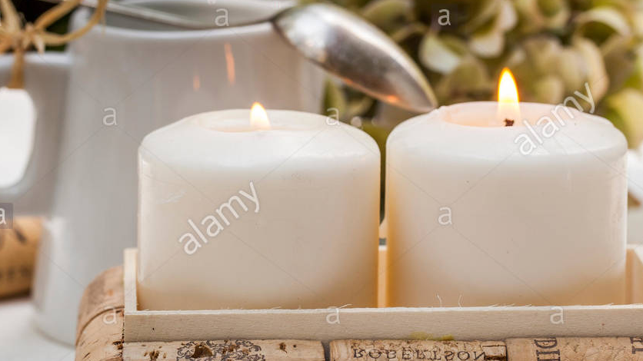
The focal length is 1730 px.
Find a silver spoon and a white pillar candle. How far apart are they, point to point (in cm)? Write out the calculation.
Silver spoon: at (296, 24), depth ≈ 50.6 cm
White pillar candle: at (258, 213), depth ≈ 43.6 cm
Gap in the image plane ≈ 5.7 cm
Depth gap = 50.6 - 43.6 = 7.0 cm
Straight-line distance = sqrt(gap in the image plane^2 + depth gap^2) = sqrt(5.7^2 + 7.0^2) = 9.0 cm
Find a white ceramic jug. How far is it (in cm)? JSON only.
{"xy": [116, 124], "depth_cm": 51.0}
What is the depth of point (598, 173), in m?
0.44
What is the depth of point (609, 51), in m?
0.61
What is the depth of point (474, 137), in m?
0.44
